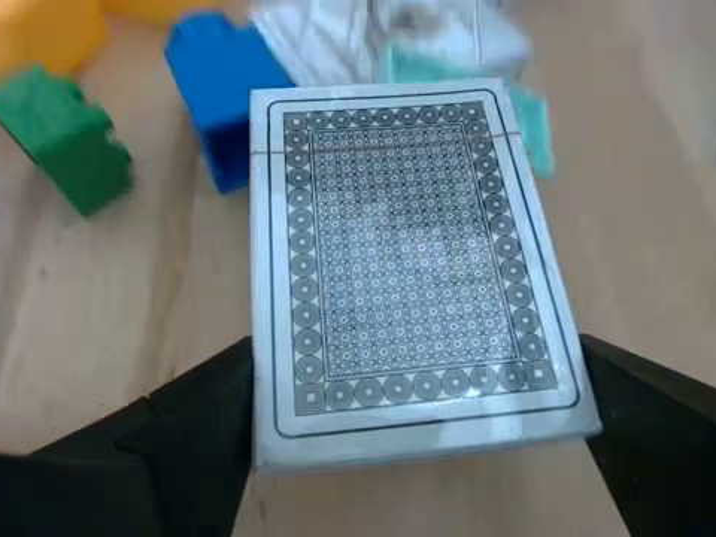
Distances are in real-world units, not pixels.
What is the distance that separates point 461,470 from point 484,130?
0.089m

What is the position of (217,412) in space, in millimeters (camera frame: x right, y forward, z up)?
(-22, 76, -23)

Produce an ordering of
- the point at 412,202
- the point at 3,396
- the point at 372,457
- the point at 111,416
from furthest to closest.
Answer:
the point at 3,396 → the point at 412,202 → the point at 372,457 → the point at 111,416

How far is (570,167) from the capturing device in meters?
0.178

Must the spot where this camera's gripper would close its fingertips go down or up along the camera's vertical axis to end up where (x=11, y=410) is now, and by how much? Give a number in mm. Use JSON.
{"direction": "down", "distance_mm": 19}

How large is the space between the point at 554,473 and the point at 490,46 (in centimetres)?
14.8

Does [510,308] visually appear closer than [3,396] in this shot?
Yes

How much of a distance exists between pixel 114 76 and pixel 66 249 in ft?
0.254

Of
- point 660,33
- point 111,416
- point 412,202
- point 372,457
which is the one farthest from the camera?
point 660,33

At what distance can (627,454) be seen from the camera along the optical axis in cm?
8.1

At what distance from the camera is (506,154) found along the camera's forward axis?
4.56 inches

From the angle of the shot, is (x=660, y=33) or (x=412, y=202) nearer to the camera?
(x=412, y=202)

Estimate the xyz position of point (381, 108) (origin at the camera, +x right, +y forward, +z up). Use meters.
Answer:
(0.006, 0.121, 0.040)

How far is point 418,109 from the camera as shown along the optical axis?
0.397ft

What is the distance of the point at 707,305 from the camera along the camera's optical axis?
0.507 feet

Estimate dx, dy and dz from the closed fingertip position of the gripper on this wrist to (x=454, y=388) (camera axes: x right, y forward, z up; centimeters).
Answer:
(0.5, -1.6, -0.4)

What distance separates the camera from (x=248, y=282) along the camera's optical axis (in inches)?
5.94

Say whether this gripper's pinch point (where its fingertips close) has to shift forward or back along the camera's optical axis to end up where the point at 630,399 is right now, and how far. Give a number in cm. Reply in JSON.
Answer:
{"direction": "back", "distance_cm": 2.9}

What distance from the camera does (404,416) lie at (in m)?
0.091

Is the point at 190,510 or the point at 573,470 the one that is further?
the point at 573,470

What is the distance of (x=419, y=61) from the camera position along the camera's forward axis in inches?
6.87

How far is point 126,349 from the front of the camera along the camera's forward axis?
0.139 meters

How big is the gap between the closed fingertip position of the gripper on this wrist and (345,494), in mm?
46

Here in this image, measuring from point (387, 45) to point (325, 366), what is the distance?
132 millimetres

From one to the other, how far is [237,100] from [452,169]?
2.79 inches

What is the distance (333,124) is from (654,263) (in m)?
0.120

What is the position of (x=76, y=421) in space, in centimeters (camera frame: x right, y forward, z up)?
(-7.5, 13.0, -4.1)
